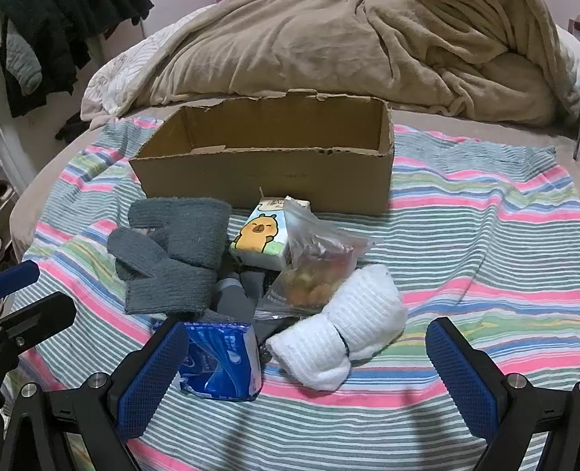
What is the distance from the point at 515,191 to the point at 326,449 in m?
0.325

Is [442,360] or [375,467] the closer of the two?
[442,360]

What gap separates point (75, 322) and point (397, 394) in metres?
0.256

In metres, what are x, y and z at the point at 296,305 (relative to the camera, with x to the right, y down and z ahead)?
(0.004, 0.048, 0.193)

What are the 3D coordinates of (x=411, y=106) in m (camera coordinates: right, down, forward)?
(0.225, -0.245, 0.469)

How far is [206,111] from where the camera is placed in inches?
13.01

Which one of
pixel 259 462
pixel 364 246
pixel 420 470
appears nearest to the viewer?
pixel 420 470

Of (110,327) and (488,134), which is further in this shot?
(488,134)

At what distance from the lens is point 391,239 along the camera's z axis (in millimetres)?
232

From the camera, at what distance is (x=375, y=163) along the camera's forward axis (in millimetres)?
207

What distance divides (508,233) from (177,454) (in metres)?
0.340

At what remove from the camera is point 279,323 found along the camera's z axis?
0.197m

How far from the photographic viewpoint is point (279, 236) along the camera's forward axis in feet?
0.709

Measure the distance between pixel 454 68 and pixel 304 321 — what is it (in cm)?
52.4

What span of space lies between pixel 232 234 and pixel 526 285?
270 mm

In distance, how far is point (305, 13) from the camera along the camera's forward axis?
0.490m

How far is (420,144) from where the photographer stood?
33.4 cm

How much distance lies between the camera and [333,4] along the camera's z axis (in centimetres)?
55.5

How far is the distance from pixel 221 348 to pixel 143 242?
0.110 metres

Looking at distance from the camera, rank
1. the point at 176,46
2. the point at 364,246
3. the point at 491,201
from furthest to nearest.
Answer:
the point at 176,46
the point at 491,201
the point at 364,246

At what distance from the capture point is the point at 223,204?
0.218m

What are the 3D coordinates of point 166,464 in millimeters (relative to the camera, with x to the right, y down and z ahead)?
(-89, 158, 139)

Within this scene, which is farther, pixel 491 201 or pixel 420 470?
pixel 491 201
